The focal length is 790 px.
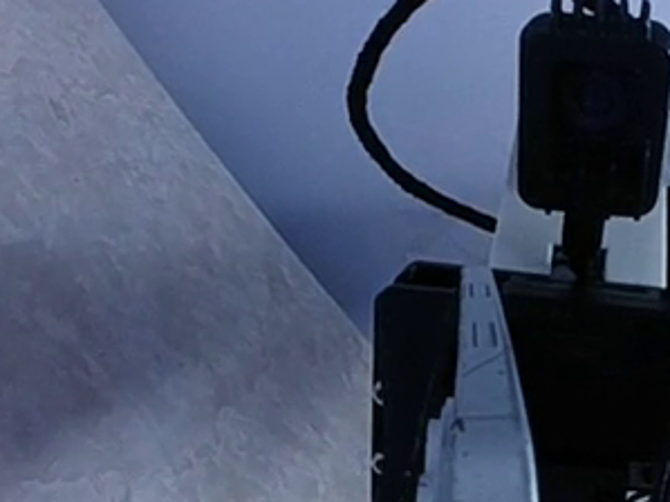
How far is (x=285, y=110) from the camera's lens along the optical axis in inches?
28.65

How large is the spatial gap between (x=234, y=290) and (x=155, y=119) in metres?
0.169

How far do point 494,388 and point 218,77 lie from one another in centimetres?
69.2

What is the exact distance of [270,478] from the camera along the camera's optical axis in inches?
16.63

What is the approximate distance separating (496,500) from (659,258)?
0.163 m

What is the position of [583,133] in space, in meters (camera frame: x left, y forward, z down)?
(-0.057, 0.175, -0.027)

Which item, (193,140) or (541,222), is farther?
(193,140)

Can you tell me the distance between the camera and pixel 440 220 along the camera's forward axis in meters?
0.707

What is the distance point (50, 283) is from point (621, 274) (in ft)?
0.940

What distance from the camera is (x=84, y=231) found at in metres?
0.440

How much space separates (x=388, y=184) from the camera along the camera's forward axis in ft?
2.340

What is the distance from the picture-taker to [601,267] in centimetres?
20.9

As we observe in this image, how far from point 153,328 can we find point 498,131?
0.375 metres

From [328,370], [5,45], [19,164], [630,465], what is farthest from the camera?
[328,370]

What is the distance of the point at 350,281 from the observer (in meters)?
0.739

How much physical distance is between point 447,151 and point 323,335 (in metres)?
0.207

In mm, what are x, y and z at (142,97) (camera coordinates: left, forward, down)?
(158, 624, -122)

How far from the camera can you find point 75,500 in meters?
0.307

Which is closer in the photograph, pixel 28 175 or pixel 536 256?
pixel 536 256

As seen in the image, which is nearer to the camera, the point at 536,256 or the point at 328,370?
the point at 536,256

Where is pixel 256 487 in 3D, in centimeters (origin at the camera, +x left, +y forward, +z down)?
(4.4, 40.9, 12.5)

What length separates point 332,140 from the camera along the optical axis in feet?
2.362

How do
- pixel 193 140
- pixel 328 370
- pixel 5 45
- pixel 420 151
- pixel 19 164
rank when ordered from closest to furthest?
1. pixel 19 164
2. pixel 5 45
3. pixel 328 370
4. pixel 193 140
5. pixel 420 151
